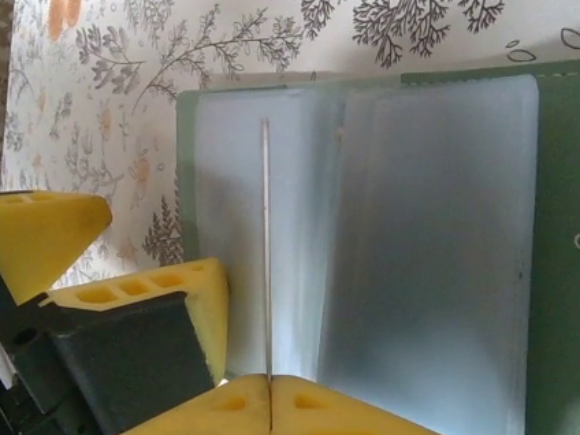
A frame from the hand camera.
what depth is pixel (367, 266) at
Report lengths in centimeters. 13.6 centimetres
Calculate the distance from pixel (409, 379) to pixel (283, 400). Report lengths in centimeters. 5.7 centimetres
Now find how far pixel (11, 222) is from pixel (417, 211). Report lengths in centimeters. 18.0 centimetres
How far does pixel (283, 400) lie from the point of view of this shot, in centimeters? 8.1 centimetres
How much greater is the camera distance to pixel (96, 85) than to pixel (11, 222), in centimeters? 8.3 centimetres
